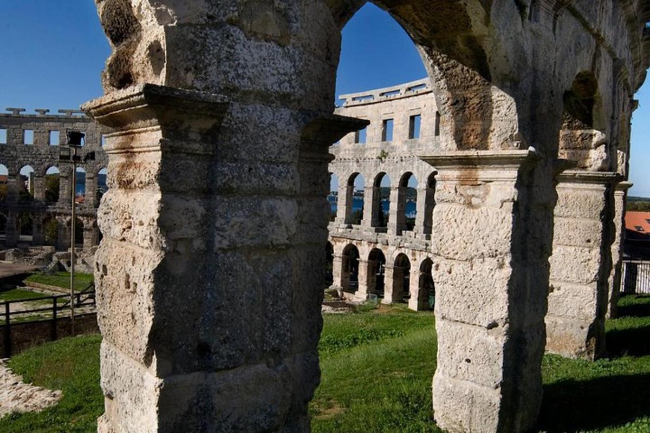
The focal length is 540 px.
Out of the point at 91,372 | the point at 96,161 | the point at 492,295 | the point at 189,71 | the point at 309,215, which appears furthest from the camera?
the point at 96,161

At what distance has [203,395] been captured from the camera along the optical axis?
2.74m

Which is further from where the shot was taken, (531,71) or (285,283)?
(531,71)

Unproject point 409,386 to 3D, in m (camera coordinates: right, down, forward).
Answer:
(0.98, 1.99, 6.26)

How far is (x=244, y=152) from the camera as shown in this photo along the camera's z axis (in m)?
2.80

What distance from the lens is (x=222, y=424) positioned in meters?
2.78

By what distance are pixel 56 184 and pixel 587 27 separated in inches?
1954

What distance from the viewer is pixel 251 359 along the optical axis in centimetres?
291

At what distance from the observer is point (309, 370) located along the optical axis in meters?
3.24

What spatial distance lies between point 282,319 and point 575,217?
20.4ft

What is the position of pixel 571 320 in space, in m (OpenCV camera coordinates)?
(3.57, 1.51, 7.78)

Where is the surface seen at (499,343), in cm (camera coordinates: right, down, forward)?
(162, 118, 500)

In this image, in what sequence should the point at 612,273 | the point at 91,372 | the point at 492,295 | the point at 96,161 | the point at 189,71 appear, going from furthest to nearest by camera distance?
1. the point at 96,161
2. the point at 612,273
3. the point at 91,372
4. the point at 492,295
5. the point at 189,71

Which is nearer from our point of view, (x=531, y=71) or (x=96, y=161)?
(x=531, y=71)

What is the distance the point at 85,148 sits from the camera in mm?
34156

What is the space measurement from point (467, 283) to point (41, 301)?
67.5ft

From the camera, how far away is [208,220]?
2.72 m

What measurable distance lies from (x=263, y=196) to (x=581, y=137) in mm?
6446

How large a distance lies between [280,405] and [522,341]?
9.91 ft

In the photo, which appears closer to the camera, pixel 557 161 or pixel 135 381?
pixel 135 381

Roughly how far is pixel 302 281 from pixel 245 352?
1.80 ft

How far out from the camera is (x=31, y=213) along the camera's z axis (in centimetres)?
3409

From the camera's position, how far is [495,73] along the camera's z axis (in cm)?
492
